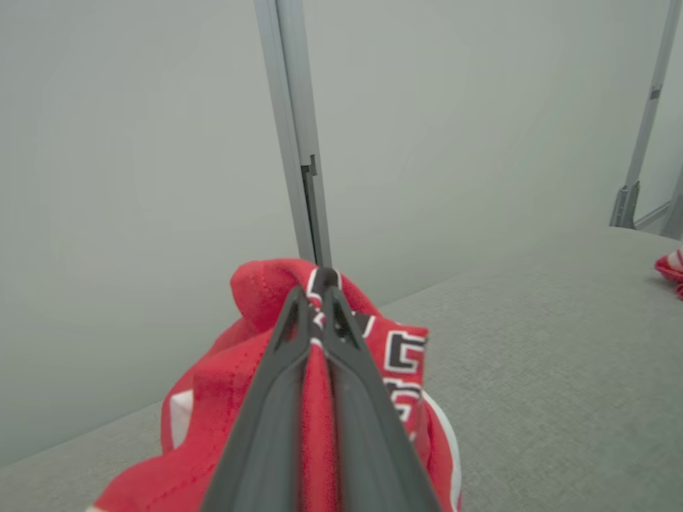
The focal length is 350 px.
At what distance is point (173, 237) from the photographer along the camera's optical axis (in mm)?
476

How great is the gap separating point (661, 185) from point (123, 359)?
1.321 meters

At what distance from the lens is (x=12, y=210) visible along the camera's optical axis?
0.366 meters

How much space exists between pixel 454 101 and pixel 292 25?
12.81 inches

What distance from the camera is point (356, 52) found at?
497mm

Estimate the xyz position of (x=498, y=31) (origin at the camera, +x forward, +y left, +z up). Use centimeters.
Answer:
(61.0, -27.2, 39.0)

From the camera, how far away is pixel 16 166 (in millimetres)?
351

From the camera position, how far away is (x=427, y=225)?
2.384ft

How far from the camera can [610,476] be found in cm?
22.7

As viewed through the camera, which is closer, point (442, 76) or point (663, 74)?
point (442, 76)

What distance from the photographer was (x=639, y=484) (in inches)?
8.75

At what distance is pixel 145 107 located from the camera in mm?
391

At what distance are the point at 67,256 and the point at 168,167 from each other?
165mm

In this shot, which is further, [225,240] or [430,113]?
[430,113]

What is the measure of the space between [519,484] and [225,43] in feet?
1.640

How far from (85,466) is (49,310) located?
25.8 cm

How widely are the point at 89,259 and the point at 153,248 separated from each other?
76 mm

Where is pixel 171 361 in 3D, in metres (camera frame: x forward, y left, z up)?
(0.539, 0.266, -0.166)

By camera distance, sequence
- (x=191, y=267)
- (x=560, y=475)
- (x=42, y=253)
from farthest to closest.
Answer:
(x=191, y=267), (x=42, y=253), (x=560, y=475)

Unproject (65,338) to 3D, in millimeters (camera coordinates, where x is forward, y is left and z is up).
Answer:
(446, 368, -110)

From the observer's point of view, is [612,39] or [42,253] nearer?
[42,253]

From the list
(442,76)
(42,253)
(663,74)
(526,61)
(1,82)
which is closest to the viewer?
(1,82)

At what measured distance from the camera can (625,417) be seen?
267mm
